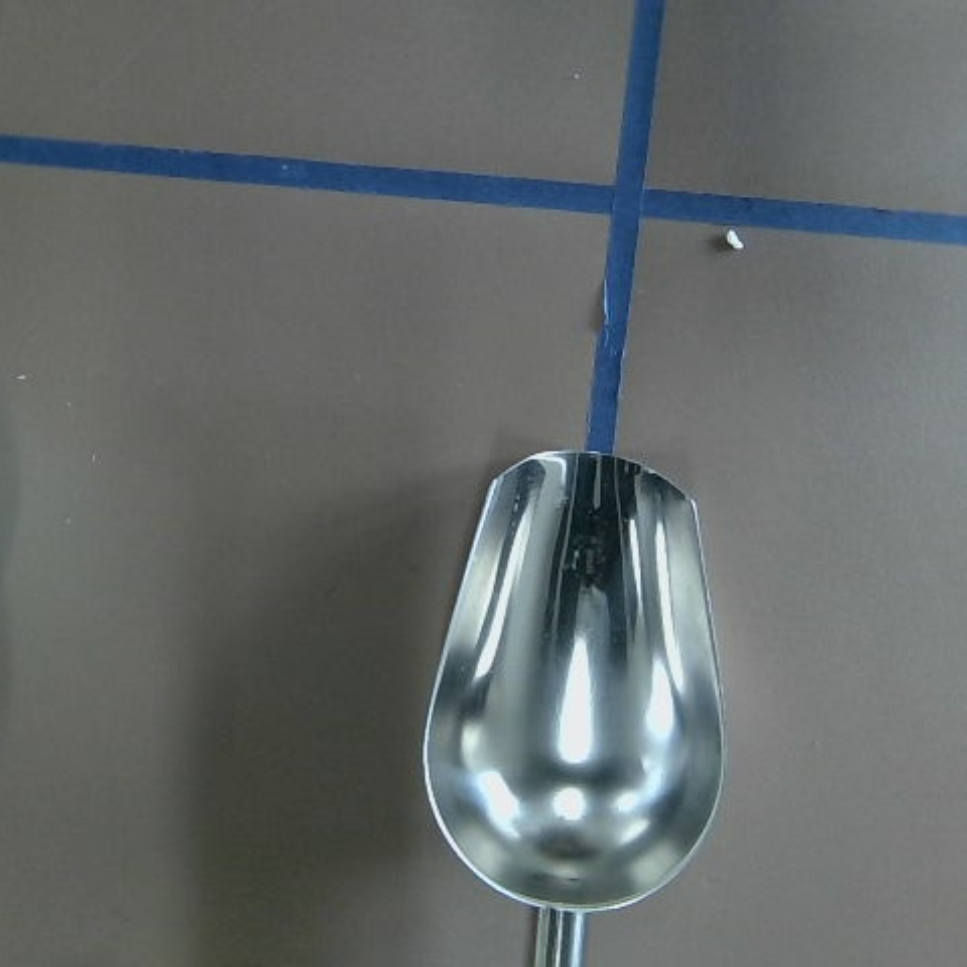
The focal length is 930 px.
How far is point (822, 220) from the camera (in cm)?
32.4
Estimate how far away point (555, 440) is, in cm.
33.3
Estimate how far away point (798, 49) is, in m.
0.32
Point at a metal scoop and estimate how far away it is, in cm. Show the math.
Position in the image: (575, 736)
Edge pixels: (430, 709), (720, 709)
Size in pixels = 720 − 430 = 290 px
Physical size ≈ 9.7 cm
Depth = focal length × physical size ÷ size in pixels = 930 × 9.7 ÷ 290 = 31.1 cm
